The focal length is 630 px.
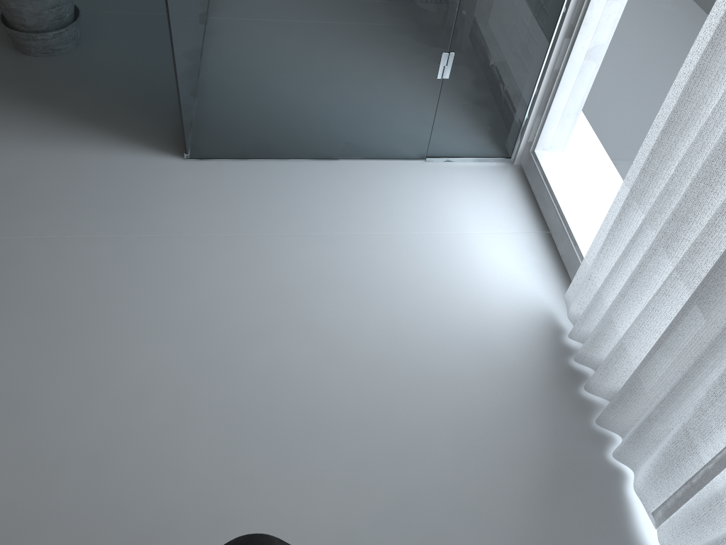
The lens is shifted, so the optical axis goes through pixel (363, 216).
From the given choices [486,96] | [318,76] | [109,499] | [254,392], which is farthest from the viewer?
[486,96]

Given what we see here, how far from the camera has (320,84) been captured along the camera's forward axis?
2.00m

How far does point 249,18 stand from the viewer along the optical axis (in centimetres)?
181

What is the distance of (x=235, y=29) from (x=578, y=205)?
1.18 m

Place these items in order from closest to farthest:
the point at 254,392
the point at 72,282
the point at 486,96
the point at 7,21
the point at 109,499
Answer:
the point at 109,499
the point at 254,392
the point at 72,282
the point at 486,96
the point at 7,21

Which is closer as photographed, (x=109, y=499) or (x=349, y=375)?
(x=109, y=499)

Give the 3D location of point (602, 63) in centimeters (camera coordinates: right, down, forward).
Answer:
(70, -45, 184)

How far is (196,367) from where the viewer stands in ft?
5.25

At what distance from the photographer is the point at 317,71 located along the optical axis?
77.2 inches

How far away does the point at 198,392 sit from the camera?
5.09ft

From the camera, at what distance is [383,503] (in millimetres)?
1407

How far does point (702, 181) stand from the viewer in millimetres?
1195

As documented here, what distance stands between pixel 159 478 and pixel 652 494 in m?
1.10

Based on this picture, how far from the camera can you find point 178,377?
157 cm

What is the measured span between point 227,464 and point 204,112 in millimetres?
1097

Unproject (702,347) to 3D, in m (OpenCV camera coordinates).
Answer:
(0.69, 0.27, 1.27)

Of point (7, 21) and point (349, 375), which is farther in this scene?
point (7, 21)

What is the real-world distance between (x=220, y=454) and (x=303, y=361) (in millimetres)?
311

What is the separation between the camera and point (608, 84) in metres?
1.81

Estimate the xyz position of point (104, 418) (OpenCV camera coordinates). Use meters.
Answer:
(-0.61, 0.48, 1.48)

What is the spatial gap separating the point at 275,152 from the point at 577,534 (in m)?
1.44

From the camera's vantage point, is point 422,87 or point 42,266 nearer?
point 42,266

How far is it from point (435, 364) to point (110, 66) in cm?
177
